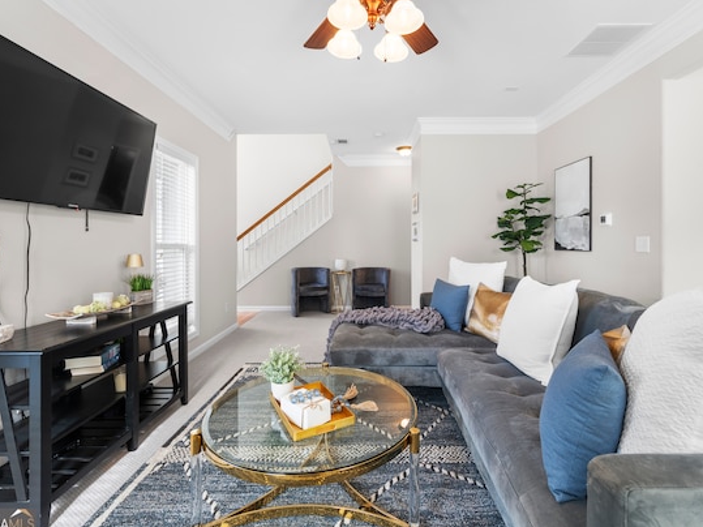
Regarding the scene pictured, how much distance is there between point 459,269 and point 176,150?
291cm

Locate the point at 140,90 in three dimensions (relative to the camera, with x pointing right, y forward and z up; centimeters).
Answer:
(-167, 297, 137)

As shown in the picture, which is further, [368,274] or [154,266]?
[368,274]

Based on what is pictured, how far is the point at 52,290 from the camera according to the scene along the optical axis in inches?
87.5

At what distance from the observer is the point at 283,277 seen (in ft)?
22.6

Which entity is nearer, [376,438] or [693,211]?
[376,438]

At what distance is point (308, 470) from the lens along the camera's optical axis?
123 centimetres

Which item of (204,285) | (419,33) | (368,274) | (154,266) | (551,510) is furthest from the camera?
(368,274)

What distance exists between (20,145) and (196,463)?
5.66 ft

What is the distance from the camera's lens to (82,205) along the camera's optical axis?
7.59ft

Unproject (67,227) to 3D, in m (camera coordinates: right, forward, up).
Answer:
(-1.73, 2.32, 0.22)

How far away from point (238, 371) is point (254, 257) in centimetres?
362

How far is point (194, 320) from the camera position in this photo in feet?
13.0

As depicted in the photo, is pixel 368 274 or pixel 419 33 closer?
pixel 419 33

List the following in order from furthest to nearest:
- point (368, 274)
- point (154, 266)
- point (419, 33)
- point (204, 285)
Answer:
point (368, 274) → point (204, 285) → point (154, 266) → point (419, 33)

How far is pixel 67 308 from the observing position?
91.7 inches

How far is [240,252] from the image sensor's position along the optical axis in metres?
6.79

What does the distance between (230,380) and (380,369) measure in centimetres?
146

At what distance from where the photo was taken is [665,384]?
0.96 meters

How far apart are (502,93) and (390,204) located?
352cm

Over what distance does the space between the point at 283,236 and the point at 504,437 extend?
6.05m

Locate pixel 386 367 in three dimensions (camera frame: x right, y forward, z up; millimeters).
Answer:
(261, 2641, -748)

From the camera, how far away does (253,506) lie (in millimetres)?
1609
